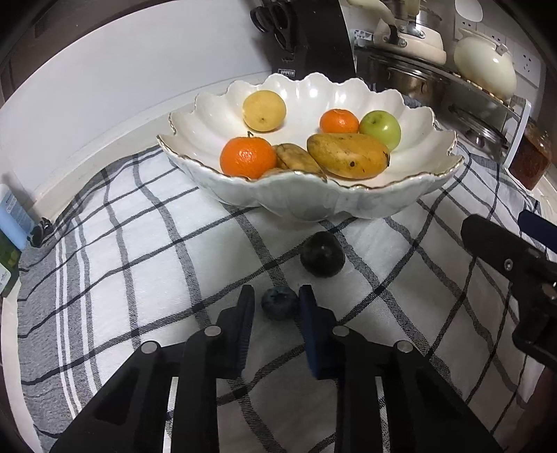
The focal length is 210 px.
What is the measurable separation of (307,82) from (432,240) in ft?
0.901

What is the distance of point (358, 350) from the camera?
0.065 meters

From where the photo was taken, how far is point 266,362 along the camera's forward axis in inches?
4.20

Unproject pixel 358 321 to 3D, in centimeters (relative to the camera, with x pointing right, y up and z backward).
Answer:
(5.1, -5.2, -11.7)

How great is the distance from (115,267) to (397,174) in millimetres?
277

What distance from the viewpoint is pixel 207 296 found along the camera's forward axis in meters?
0.134

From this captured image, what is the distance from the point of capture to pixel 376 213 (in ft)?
0.395

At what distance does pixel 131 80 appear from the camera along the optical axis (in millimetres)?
209

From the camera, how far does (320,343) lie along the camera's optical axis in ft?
0.241

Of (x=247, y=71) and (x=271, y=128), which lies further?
(x=247, y=71)

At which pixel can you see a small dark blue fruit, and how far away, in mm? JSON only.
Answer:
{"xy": [279, 302], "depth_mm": 114}

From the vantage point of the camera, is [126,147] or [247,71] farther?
[247,71]

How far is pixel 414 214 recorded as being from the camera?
166 millimetres

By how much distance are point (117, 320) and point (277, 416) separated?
0.431ft

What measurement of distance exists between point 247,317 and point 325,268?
5.8 centimetres

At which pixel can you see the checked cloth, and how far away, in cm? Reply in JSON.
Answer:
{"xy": [146, 250], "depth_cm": 16.1}

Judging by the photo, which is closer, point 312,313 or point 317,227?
point 312,313

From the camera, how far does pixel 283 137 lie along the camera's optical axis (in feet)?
0.799

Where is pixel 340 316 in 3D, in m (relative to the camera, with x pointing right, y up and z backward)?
(0.040, -0.049, -0.120)
